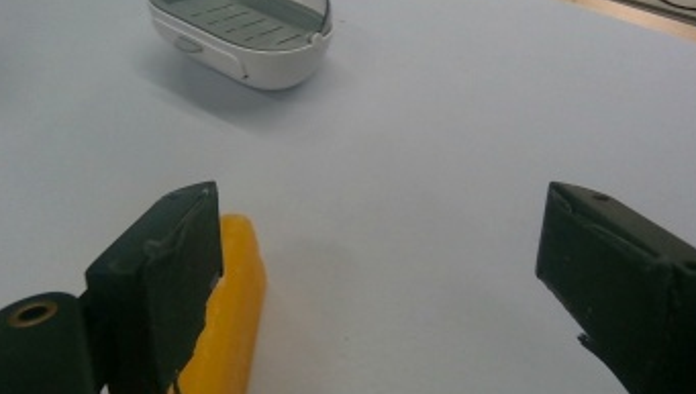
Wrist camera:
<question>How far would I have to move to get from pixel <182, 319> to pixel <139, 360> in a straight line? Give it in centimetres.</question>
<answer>about 1.0 centimeters</answer>
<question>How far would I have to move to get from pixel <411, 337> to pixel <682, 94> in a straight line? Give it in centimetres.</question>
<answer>about 27.4 centimeters</answer>
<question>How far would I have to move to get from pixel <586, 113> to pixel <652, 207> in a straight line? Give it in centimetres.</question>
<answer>about 7.8 centimeters</answer>
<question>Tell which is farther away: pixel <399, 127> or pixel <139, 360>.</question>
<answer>pixel <399, 127></answer>
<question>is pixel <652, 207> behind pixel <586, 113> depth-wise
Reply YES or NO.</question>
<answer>NO</answer>
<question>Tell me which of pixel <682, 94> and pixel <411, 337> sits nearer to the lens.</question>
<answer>pixel <411, 337></answer>
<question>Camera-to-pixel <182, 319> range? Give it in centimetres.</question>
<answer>about 7.8 centimeters</answer>
